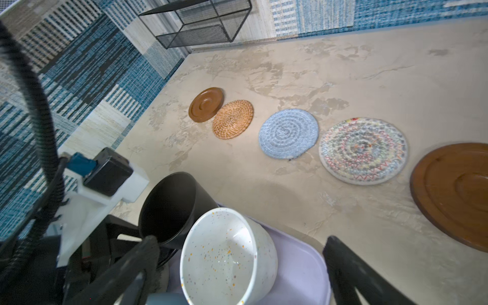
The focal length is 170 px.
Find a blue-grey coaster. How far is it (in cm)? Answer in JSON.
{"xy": [288, 132], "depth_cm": 31.5}
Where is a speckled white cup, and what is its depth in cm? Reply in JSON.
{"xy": [229, 258], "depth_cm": 25.7}
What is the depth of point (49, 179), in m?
0.133
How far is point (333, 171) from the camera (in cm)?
24.9
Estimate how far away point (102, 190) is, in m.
0.154
